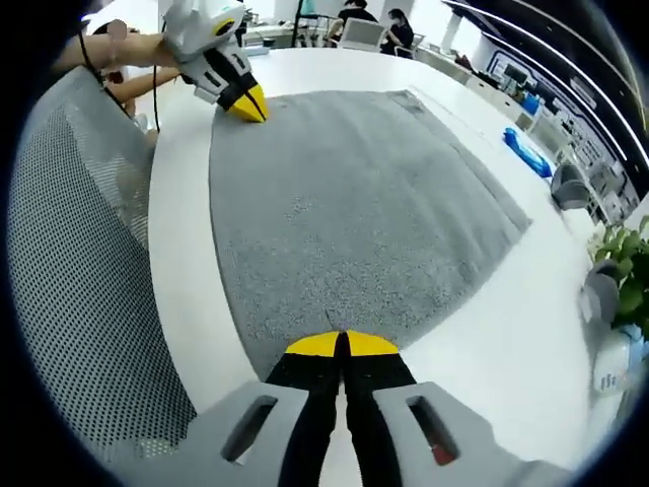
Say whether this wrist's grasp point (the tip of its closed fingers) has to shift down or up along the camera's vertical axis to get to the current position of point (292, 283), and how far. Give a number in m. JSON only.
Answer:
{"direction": "up", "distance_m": 0.025}

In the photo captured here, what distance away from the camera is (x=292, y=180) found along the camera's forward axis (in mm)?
185

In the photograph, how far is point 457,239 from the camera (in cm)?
17.8

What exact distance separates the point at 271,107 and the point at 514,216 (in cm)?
37.8

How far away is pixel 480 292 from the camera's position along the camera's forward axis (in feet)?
0.503

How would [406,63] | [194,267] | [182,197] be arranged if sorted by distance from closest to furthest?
[194,267] → [182,197] → [406,63]

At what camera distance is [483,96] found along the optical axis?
166.1cm

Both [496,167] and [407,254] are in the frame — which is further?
[496,167]

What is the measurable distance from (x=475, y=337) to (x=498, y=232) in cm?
13.1

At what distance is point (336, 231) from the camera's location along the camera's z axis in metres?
0.163

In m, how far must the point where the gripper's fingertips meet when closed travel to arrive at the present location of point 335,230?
0.071

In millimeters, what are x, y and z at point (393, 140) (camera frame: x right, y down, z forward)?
(73, -123, 245)

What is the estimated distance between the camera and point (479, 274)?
163 millimetres

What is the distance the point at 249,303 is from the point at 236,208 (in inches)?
3.14

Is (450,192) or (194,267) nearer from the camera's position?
(194,267)

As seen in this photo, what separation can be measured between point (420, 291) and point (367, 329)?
0.050m

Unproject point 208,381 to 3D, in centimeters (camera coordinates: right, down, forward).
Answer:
(-8.1, 9.1, 9.4)

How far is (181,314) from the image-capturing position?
0.371ft

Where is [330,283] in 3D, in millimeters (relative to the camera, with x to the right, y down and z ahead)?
(-4, 31, 142)

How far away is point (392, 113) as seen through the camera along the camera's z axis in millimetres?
294

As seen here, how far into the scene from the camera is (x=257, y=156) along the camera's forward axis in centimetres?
19.7

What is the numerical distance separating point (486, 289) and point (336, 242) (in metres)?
0.143

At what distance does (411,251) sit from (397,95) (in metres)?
0.359

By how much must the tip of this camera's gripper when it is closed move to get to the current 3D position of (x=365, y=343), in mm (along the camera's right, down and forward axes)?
(3, -5, -34)

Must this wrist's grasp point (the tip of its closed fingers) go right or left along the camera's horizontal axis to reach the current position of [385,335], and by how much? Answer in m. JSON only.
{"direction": "right", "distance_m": 0.021}

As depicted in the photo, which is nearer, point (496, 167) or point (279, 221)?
point (279, 221)

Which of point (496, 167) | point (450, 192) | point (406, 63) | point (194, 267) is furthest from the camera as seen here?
point (406, 63)
